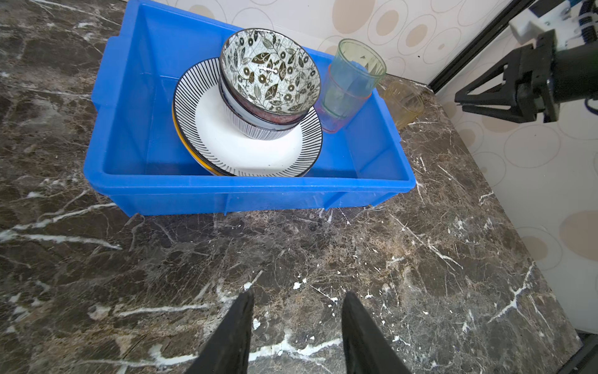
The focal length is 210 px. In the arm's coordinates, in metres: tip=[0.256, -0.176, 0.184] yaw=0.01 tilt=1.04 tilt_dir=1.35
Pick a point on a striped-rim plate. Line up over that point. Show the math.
Striped-rim plate: pixel (253, 151)
Spot straight below the gripper: (236, 316)
Error right in the picture ≈ -0.007 m (measured in the arm's xy plane; from this camera angle, the point appears right of the landing spot)
Error up in the picture ≈ 0.189 m
Picture right, in the arm's axes = (cos(yaw), sin(yaw)) = (cos(0.01), sin(0.01)) = (1.000, 0.010)
Picture up, in the arm's axes = (-sin(yaw), cos(yaw)) = (-0.010, 1.000)
Move = error right · picture right + error up · picture up = -0.007 · (1.000, 0.010) + 0.189 · (-0.010, 1.000) = (-0.009, 0.189) m
New position = tip + move = (0.256, -0.176) + (-0.009, 0.189) = (0.247, 0.013) m
Length of the move = √((-0.009)² + 0.189²) = 0.189 m
Lined up before moving (within 0.02 m)? 0.189 ≥ 0.02, so no
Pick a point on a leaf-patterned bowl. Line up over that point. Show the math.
Leaf-patterned bowl: pixel (270, 69)
Spot straight below the gripper: (236, 316)
Error right in the picture ≈ -0.006 m (measured in the arm's xy plane; from this camera angle, the point appears right of the landing spot)
Error up in the picture ≈ 0.273 m
Picture right, in the arm's axes = (cos(yaw), sin(yaw)) = (cos(0.01), sin(0.01)) = (1.000, 0.010)
Picture up, in the arm's axes = (-sin(yaw), cos(yaw)) = (-0.010, 1.000)
Move = error right · picture right + error up · picture up = -0.006 · (1.000, 0.010) + 0.273 · (-0.010, 1.000) = (-0.009, 0.273) m
New position = tip + move = (0.256, -0.176) + (-0.009, 0.273) = (0.247, 0.097) m
Length of the move = √((-0.009)² + 0.273²) = 0.273 m
Lined up before moving (within 0.02 m)? 0.273 ≥ 0.02, so no
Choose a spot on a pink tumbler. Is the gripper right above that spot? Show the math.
Pink tumbler: pixel (337, 119)
Spot straight below the gripper: (236, 316)
Error right in the picture ≈ 0.130 m
Error up in the picture ≈ 0.284 m
Picture right, in the arm's axes = (cos(yaw), sin(yaw)) = (cos(0.01), sin(0.01)) = (1.000, 0.010)
Picture up, in the arm's axes = (-sin(yaw), cos(yaw)) = (-0.010, 1.000)
Move = error right · picture right + error up · picture up = 0.130 · (1.000, 0.010) + 0.284 · (-0.010, 1.000) = (0.127, 0.285) m
New position = tip + move = (0.256, -0.176) + (0.127, 0.285) = (0.383, 0.109) m
Length of the move = √(0.127² + 0.285²) = 0.312 m
Lined up (within 0.02 m)? 0.312 ≥ 0.02, so no
